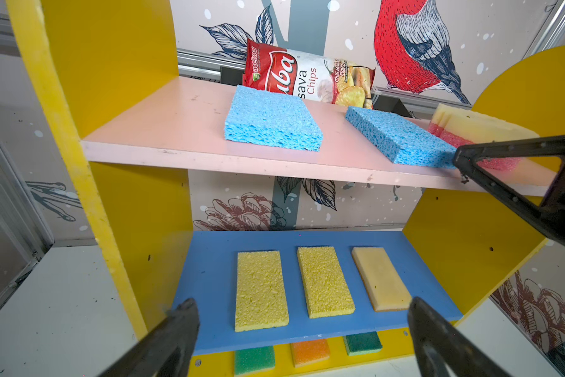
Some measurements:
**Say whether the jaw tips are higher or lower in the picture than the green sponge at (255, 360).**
higher

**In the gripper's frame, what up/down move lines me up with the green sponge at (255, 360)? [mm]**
333 mm down

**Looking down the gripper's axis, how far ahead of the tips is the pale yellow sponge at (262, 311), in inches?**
5.6 in

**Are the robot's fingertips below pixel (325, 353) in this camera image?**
no

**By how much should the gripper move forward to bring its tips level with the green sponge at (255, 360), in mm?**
144 mm

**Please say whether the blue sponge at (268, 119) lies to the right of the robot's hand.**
no

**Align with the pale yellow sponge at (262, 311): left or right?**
left

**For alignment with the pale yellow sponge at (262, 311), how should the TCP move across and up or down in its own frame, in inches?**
2.2 in to the left, 8.2 in down

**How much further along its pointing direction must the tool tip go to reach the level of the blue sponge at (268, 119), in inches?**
4.7 in

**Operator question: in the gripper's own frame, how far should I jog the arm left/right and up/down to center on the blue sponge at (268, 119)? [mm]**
25 mm to the left, 54 mm up

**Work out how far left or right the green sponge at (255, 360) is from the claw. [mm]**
78 mm to the left

